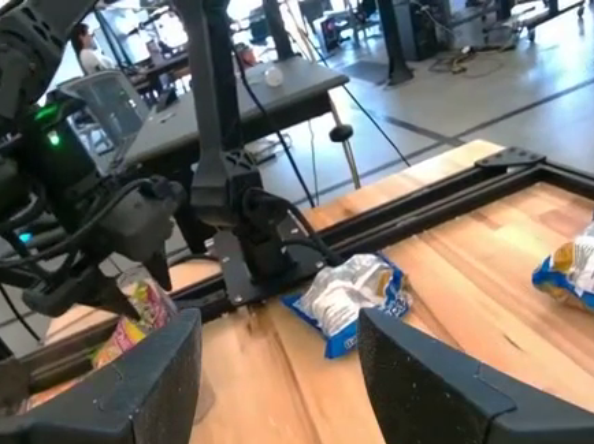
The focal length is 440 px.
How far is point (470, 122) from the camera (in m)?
2.821
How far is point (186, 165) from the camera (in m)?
0.868
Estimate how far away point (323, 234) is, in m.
0.608
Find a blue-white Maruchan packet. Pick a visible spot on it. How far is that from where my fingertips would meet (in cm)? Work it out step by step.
Where the fingertips would meet: pixel (285, 324), depth: about 10.9 cm
Blue-white Maruchan packet: pixel (353, 286), depth: about 46.6 cm
Forward = object depth - fingertip depth = 46.6 - 10.9 = 35.7 cm
Right of the fingertips: about 10.7 cm
Down from the fingertips: about 2.1 cm
Total distance = sqrt(forward^2 + right^2 + down^2) = sqrt(35.7^2 + 10.7^2 + 2.1^2) = 37.3 cm
